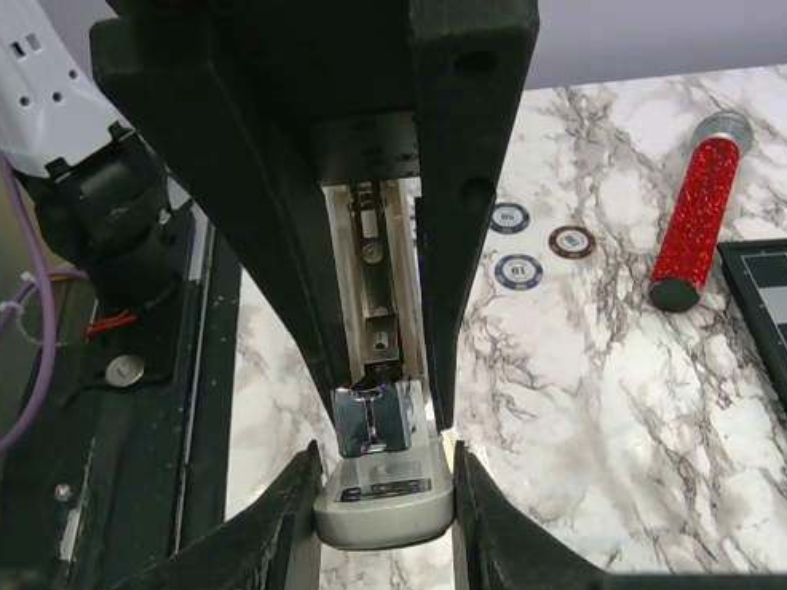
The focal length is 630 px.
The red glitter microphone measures 0.038 m across.
